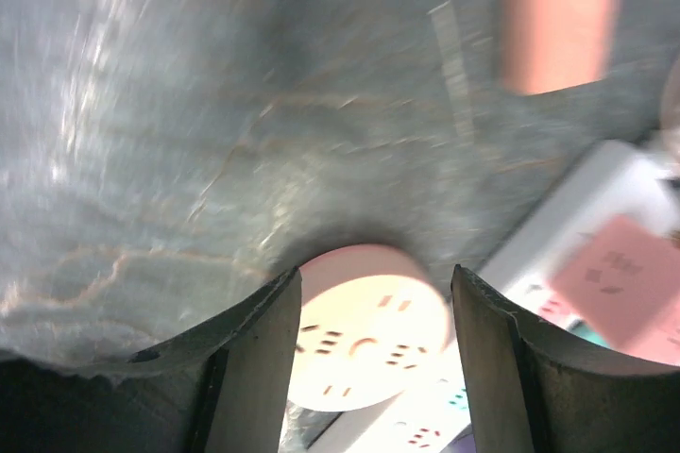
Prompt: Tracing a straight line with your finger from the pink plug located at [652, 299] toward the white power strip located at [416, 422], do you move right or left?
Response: left

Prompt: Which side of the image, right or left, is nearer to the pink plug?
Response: right

